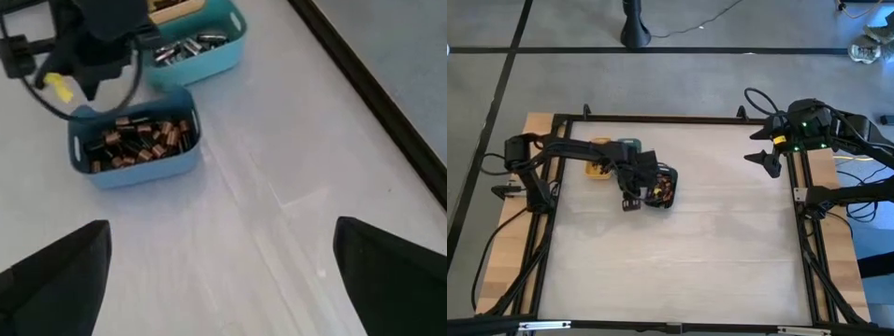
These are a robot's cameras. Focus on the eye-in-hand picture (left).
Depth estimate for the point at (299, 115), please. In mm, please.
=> 519 mm.
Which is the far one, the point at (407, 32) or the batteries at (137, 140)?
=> The point at (407, 32).
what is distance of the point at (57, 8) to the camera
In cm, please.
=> 37 cm.
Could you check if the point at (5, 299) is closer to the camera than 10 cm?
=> Yes.
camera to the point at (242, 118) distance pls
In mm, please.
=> 520 mm.
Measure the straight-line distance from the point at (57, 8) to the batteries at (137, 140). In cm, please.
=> 18 cm.
